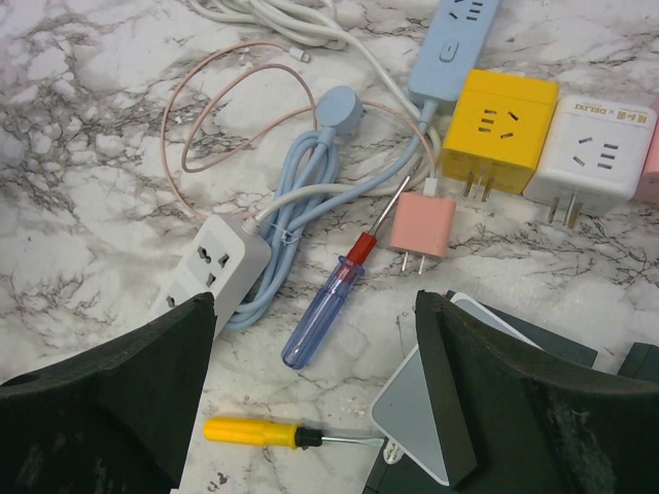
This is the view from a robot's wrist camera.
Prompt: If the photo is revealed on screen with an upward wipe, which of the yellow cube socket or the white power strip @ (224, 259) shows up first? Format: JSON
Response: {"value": "the white power strip"}

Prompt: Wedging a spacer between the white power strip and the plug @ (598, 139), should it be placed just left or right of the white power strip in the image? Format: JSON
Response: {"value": "right"}

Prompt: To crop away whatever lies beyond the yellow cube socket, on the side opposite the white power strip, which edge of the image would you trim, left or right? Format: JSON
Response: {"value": "right"}

